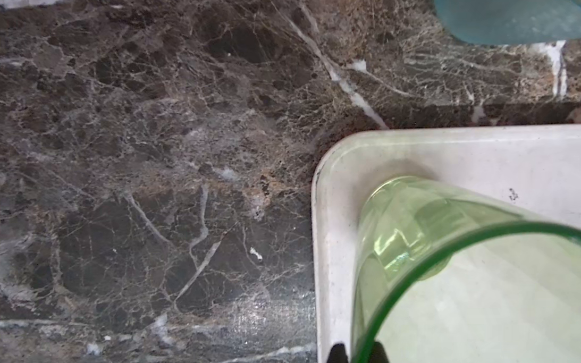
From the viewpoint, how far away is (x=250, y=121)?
22.1 cm

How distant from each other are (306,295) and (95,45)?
184mm

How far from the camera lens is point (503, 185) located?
208 millimetres

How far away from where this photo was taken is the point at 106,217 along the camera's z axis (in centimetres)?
24.0

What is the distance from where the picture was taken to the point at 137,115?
0.226 meters

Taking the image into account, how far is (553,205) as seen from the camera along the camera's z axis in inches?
8.19

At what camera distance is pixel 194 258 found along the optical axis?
0.788 ft

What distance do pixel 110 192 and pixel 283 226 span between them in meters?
0.103

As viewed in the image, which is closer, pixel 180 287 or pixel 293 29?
pixel 293 29

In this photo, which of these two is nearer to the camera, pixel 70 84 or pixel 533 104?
pixel 533 104

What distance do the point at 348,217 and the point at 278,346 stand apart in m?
0.094

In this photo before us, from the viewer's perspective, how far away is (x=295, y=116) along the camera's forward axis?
0.217m

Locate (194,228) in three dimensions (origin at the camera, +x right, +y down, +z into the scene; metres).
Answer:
(-0.056, 0.026, 0.236)

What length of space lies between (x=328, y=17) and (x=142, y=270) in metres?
0.183

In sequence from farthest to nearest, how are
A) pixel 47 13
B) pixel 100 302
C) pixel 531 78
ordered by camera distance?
pixel 100 302, pixel 47 13, pixel 531 78

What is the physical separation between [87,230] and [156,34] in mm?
116

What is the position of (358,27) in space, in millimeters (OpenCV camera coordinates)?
(41, -85, 203)

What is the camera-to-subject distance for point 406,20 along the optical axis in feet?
0.655

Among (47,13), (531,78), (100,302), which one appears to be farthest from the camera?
(100,302)

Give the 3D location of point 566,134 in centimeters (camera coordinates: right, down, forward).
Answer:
(17.3, -2.7, 19.6)

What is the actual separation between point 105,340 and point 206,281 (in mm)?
72

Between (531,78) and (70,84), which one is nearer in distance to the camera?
(531,78)

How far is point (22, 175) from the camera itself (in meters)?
0.240
